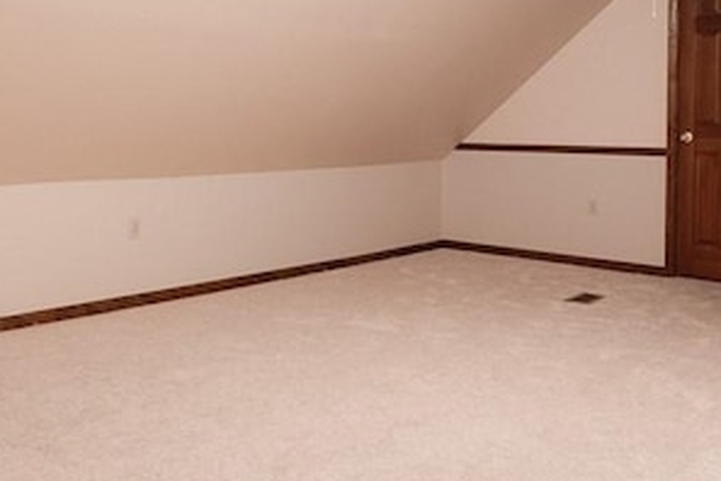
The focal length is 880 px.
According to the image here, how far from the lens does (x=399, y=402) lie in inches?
130

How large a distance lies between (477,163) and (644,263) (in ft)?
4.74

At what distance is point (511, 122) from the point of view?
6578 millimetres

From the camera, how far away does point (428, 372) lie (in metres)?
3.67

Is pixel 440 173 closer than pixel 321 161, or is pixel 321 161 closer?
pixel 321 161

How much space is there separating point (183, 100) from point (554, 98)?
9.78 feet

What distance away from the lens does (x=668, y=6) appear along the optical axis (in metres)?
5.64

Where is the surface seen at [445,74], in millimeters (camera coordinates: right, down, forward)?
(548, -1083, 5683)

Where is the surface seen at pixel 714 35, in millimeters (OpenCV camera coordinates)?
(2179, -1272, 5458)

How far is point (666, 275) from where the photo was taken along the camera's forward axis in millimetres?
5883

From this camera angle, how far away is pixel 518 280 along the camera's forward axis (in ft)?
18.6

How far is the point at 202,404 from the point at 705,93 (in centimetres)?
385

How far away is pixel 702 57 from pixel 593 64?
77 cm

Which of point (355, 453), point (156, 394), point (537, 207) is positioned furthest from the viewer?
point (537, 207)

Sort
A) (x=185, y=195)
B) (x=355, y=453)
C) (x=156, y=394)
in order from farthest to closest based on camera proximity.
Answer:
(x=185, y=195) > (x=156, y=394) > (x=355, y=453)

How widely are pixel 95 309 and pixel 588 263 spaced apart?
131 inches

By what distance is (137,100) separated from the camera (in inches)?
167

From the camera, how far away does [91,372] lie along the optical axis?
11.9 ft

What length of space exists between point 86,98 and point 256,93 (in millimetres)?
1022

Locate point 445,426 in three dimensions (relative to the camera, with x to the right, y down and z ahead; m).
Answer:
(0.28, 0.61, 3.05)

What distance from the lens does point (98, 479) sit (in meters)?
2.57

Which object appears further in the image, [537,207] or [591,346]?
[537,207]
